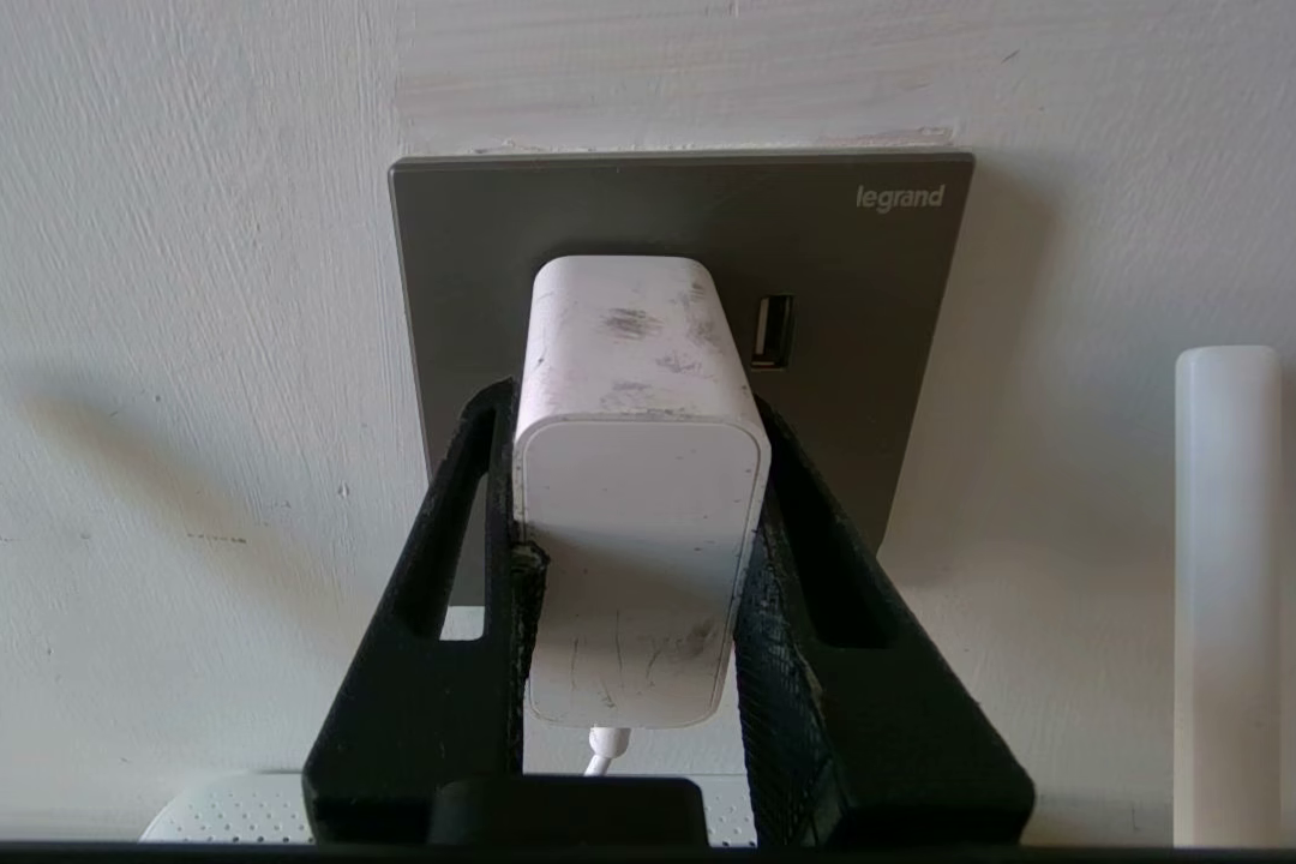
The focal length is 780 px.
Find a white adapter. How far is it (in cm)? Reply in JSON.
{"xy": [640, 504], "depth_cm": 8.6}
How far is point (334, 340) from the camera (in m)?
0.134
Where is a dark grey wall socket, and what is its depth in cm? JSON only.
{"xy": [862, 313], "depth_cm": 11.5}
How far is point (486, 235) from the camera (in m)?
0.113
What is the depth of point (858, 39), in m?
0.110
